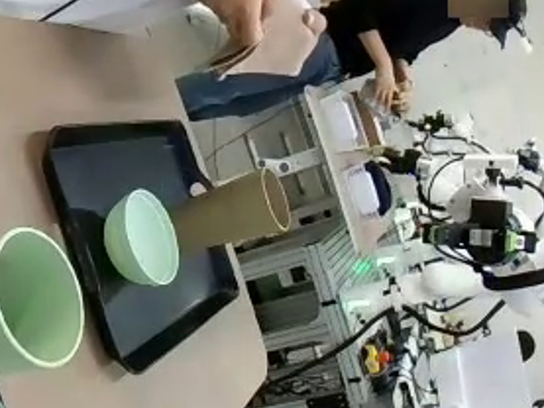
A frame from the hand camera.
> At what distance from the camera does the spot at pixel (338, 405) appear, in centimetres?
262.4 centimetres
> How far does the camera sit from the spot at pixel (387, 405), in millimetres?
2646 millimetres
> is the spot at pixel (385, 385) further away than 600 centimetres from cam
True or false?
false
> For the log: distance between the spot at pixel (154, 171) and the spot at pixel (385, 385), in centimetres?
194.1 centimetres
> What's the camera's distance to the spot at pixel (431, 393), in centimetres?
271.5 centimetres
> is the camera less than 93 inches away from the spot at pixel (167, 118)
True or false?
true
